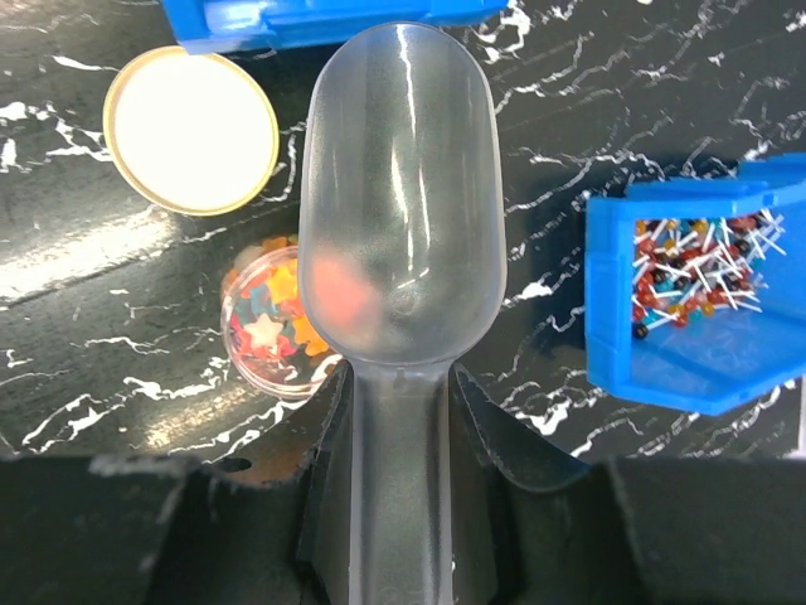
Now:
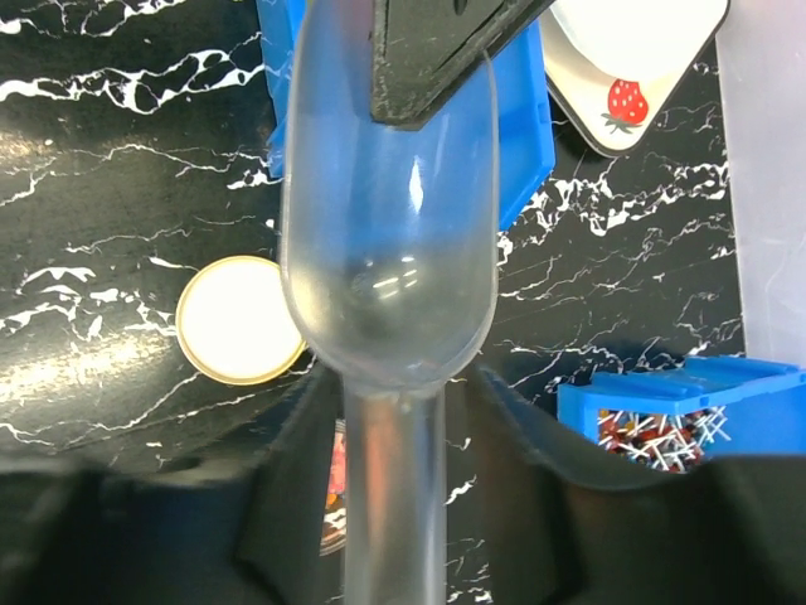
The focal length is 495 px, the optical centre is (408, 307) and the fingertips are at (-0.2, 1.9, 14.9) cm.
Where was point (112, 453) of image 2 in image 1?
[72, 303]
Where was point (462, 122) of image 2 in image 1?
out of view
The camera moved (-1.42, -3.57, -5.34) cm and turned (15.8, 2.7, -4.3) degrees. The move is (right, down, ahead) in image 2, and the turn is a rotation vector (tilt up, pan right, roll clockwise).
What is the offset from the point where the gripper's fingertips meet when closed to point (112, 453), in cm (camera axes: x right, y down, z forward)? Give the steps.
In image 1: (72, 303)
Lens distortion: small
With the camera's turn undone = (72, 303) rotated by (-15.8, -2.7, 4.3) degrees = (22, 417)
Shift in x = 22 − 112 = -90 px
Pixels from centre = 22 − 408 = -386 px
Depth = (focal length × move right − pixels from centre × move ahead) ÷ shift = (495 × (-1.42) − (-386) × (-5.34)) ÷ (-90) = (-702.9 − 2061.24) ÷ (-90) = -2764.14 ÷ (-90) = 30.7 cm
Right of the camera ≈ -18.6 cm
Down from the camera ≈ 9.1 cm
From the fingertips = (right, down, depth) − fingertips = (-18.6, 9.1, 30.7) − (-0.2, 1.9, 14.9) = (-18.4, 7.2, 15.8) cm
Would the fingertips close on that exact spot? no
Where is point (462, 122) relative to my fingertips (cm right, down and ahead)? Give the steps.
In image 1: out of view, so can't triangulate
Estimated depth ≈ 14.5 cm
Right of the camera = (x − centre x) × depth ÷ focal length = (462 − 408) × 14.5 ÷ 495 = 1.6 cm
Down from the camera = (y − centre y) × depth ÷ focal length = (122 − 307) × 14.5 ÷ 495 = -5.4 cm
From the fingertips = (right, down, depth) − fingertips = (1.6, -5.4, 14.5) − (-0.2, 1.9, 14.9) = (1.8, -7.3, -0.4) cm
Would the fingertips close on that exact spot? no
